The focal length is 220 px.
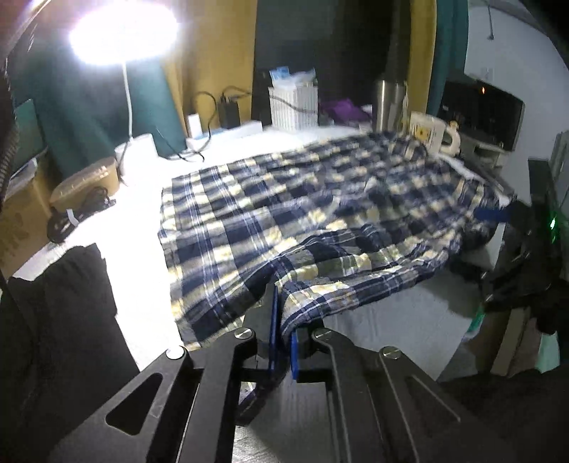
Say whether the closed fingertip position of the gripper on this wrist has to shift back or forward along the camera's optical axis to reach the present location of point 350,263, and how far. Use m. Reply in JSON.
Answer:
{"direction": "forward", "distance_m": 0.032}

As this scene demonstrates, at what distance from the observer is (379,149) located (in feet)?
1.176

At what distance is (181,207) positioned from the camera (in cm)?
27.2

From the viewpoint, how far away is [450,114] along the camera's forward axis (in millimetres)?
1003

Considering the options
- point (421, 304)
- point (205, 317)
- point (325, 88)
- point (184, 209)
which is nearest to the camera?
point (205, 317)

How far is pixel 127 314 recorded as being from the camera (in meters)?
0.163

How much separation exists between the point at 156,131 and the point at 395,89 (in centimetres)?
56.5

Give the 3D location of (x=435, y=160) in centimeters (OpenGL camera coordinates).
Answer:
(26.5, 13.2, -30.2)

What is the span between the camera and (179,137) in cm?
42.4

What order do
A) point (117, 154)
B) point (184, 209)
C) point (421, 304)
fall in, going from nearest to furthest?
point (421, 304), point (184, 209), point (117, 154)

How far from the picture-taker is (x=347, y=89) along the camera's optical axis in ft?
2.063

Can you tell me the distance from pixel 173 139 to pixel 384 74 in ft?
2.608

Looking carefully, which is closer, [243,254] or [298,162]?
[243,254]

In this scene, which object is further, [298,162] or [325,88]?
[325,88]

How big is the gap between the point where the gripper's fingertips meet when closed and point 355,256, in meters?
0.070

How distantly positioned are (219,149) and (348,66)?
1.853 ft

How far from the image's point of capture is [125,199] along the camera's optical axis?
0.314m

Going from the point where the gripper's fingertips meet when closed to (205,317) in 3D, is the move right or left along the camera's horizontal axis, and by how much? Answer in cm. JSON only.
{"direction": "left", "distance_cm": 5.8}

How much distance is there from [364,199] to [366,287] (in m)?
0.112

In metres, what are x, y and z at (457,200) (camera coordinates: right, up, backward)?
(0.257, 0.053, -0.249)

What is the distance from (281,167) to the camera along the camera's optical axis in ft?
1.086

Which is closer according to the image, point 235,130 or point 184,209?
point 184,209

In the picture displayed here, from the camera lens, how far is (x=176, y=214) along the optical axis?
26.0 centimetres

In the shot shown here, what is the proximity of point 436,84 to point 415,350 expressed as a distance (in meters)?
0.917

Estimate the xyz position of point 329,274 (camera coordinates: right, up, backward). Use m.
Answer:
(0.032, -0.028, -0.155)

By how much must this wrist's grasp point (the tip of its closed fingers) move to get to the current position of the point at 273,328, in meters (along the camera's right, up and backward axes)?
(-0.005, -0.004, 0.043)

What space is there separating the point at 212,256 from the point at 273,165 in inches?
8.12
